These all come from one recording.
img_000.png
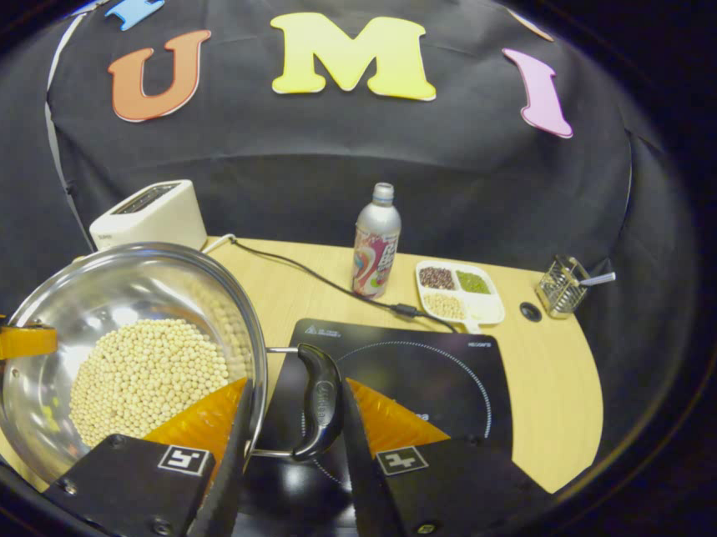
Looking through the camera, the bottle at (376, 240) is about 38 cm away.
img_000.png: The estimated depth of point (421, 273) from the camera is 51 cm.
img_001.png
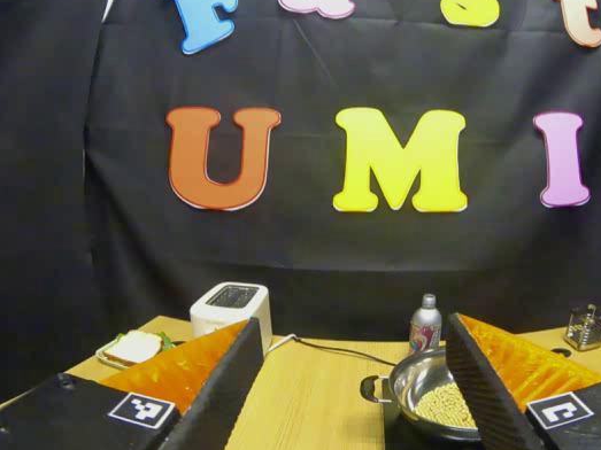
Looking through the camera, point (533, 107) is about 78 cm away.
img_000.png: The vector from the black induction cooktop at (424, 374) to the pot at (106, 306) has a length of 34 cm.
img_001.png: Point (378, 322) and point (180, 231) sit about 53 cm from each other.
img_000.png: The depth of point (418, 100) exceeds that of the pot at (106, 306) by 32 cm.
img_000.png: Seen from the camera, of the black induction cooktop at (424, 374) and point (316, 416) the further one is the black induction cooktop at (424, 374).
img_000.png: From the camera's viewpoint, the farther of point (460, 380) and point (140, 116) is point (140, 116).
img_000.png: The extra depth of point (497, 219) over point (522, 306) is 17 cm.
